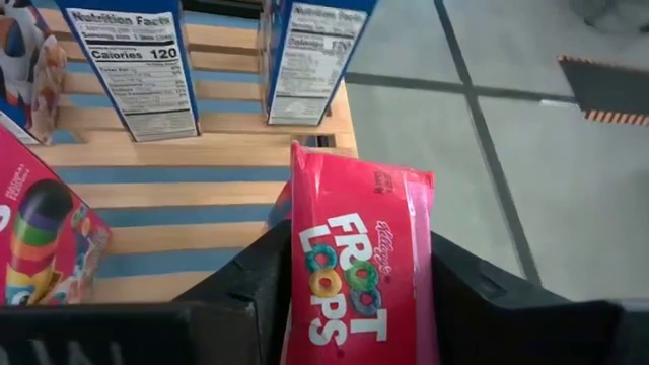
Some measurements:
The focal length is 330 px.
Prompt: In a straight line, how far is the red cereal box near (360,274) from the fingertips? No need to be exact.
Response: Approx. 3 centimeters.

